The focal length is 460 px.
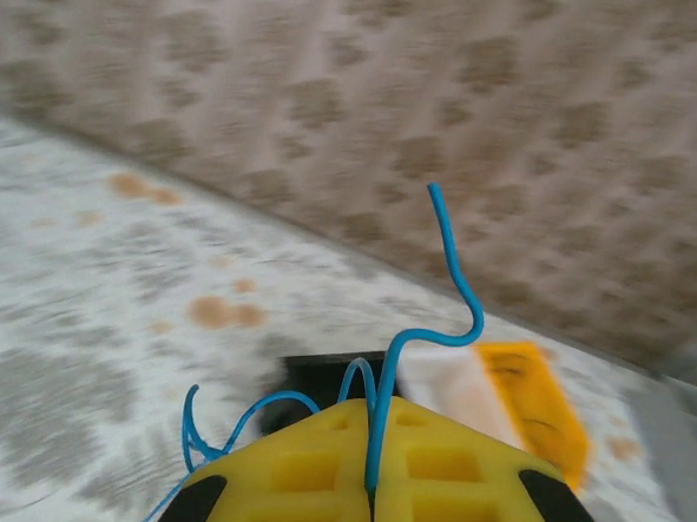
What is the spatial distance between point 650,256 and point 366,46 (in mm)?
531

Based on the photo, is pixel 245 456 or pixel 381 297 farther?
pixel 381 297

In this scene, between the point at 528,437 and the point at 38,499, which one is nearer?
the point at 38,499

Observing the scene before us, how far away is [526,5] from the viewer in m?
0.439

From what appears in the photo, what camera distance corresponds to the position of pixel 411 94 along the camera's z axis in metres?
0.509

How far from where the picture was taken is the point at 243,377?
45.0 centimetres

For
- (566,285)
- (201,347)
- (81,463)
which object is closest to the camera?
(81,463)

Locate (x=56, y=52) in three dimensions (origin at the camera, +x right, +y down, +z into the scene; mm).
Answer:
(-309, -221, 486)

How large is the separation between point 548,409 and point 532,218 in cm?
25.4

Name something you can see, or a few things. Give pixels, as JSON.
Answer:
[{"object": "blue cable", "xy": [379, 413]}]

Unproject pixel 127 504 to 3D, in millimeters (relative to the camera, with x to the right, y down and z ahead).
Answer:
(-163, 180, 343)

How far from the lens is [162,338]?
1.426ft

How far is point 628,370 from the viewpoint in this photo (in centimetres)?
82.4

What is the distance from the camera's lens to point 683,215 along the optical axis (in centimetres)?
62.0

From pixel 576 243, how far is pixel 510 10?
0.360 metres

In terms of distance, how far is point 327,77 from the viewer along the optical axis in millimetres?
497

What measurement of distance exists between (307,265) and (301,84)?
21.7 centimetres

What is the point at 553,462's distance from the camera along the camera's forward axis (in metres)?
0.547
